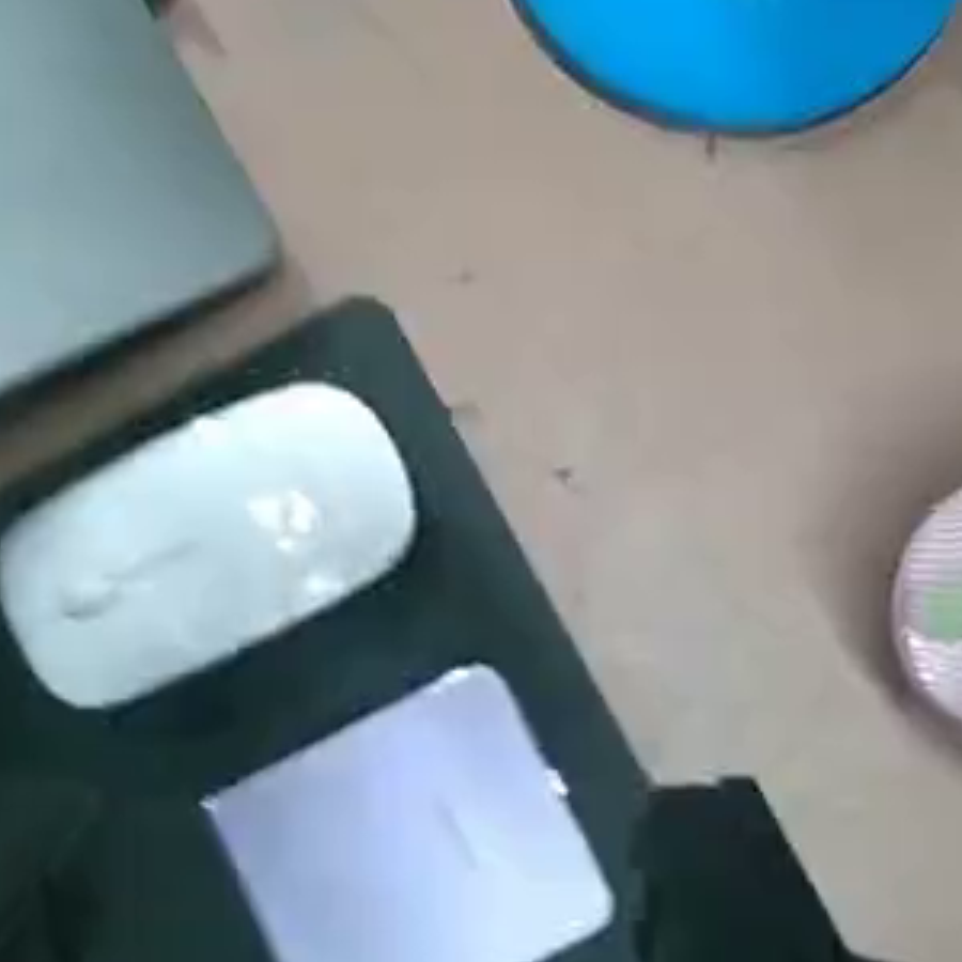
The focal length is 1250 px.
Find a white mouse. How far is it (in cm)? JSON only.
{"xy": [254, 517], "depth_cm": 31.7}
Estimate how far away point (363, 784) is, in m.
0.332
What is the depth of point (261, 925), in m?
0.331
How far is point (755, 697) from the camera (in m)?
0.336
